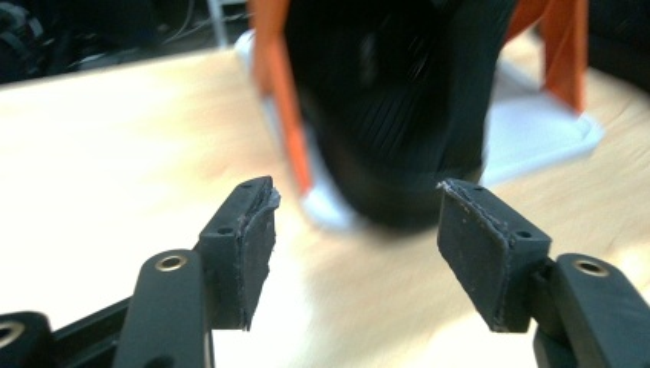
(1) distance camera the spot at pixel x=615, y=40
Solution: Roughly 31.2 centimeters.
(2) depth from camera for the black ribbed cylinder at x=399, y=115
Solution: Roughly 16.9 centimeters from the viewpoint.
(3) Give me the depth of the spot at pixel x=606, y=204.
Solution: Looks like 22.6 centimeters.
(4) If you measured from the camera, would the spot at pixel x=581, y=114 or the spot at pixel x=466, y=160 be closer?
Solution: The spot at pixel x=466, y=160 is closest.
(5) Which is the closer of the two, the spot at pixel x=292, y=233 or the spot at pixel x=226, y=264?
Solution: The spot at pixel x=226, y=264 is nearer the lens.
(6) Range to the spot at pixel x=540, y=180?
Solution: About 23.9 centimeters.
(7) What's the length of the vector from the spot at pixel x=581, y=114 to the black ribbed cylinder at x=399, y=115?
Solution: They're about 20.1 centimeters apart.
